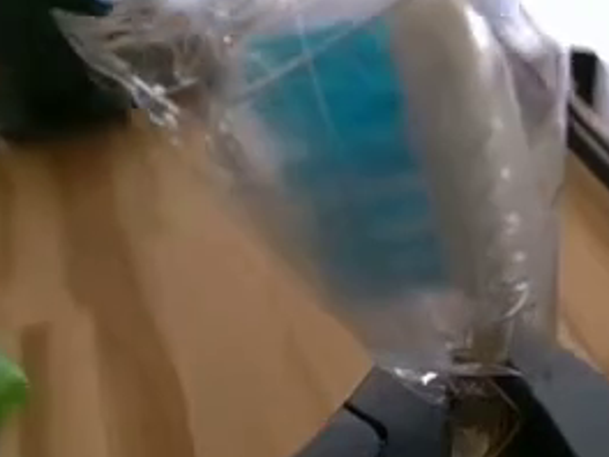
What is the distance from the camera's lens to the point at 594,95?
1.991ft

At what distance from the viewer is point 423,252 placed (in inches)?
3.23

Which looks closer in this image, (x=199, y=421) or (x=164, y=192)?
(x=199, y=421)

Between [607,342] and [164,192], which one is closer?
[607,342]

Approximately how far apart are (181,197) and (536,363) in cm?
50.2

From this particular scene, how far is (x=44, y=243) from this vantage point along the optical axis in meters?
0.544

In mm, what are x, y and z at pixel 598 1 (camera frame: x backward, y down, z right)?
(-2557, -823, 1064)

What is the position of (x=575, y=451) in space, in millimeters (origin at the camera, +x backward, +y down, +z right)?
(-63, 20, 24)

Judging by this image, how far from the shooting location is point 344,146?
81 millimetres

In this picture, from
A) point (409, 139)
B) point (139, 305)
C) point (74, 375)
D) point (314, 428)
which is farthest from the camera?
point (139, 305)

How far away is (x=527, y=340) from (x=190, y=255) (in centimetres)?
44.9

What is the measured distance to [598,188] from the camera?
0.524 metres

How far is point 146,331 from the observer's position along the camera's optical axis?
1.554 feet

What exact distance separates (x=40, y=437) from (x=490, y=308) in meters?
0.395

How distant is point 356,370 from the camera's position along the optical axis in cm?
43.2

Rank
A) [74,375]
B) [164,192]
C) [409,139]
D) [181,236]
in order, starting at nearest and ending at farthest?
[409,139], [74,375], [181,236], [164,192]

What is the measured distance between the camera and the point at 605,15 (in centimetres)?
246.5

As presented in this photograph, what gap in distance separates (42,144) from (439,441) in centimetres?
61.9

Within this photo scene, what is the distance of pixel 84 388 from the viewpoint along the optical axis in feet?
1.465

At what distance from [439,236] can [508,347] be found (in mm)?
15

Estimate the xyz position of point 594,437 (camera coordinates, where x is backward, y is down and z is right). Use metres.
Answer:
(-0.065, 0.019, 0.026)

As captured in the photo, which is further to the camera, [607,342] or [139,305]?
[139,305]

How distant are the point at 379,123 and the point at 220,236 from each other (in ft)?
1.497
